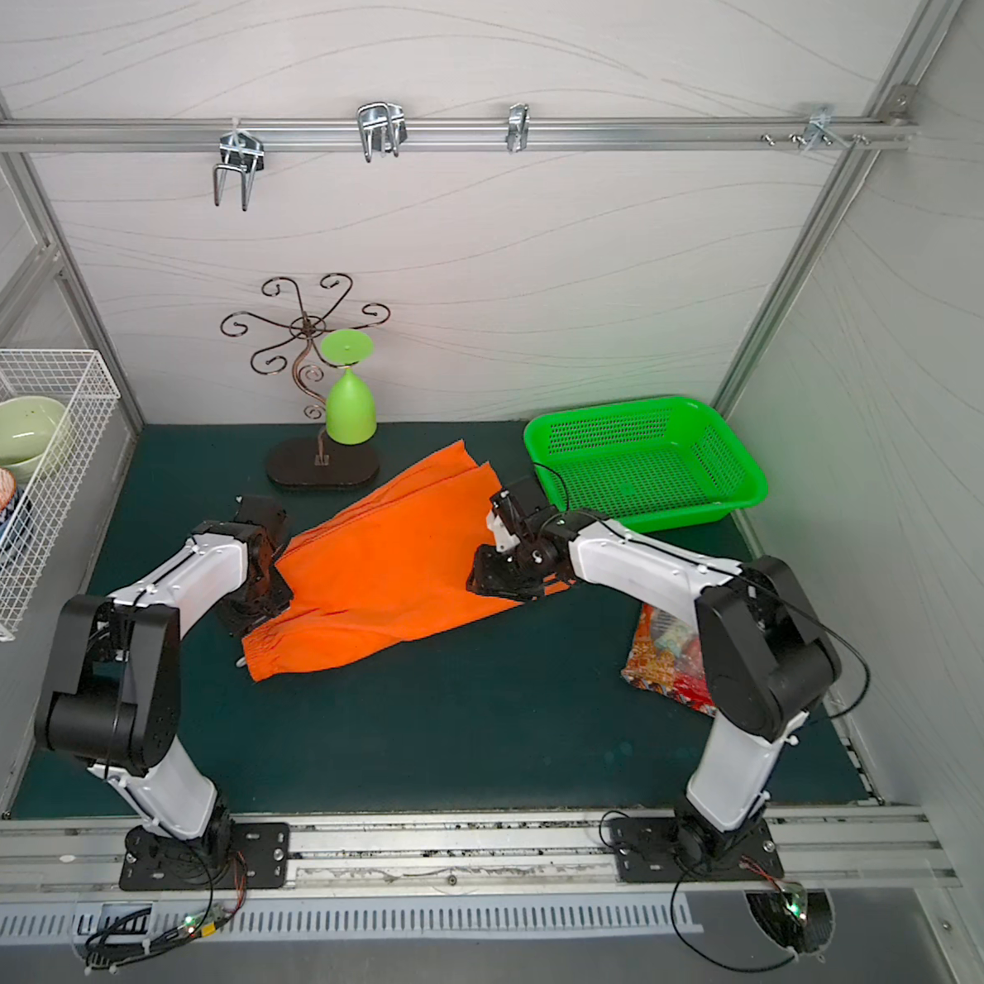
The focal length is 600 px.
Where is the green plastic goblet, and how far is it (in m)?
(351, 417), 0.940 m
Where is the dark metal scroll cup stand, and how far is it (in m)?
(322, 462), 1.150 m
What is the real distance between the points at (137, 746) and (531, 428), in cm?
83.0
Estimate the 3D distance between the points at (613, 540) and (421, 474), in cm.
53.0
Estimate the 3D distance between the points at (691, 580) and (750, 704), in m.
0.109
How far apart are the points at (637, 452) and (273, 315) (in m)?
0.732
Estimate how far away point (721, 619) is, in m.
0.492
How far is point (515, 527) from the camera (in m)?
0.777
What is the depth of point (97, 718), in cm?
46.8
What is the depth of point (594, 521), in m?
0.689
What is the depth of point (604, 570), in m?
0.642
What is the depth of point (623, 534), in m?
0.635
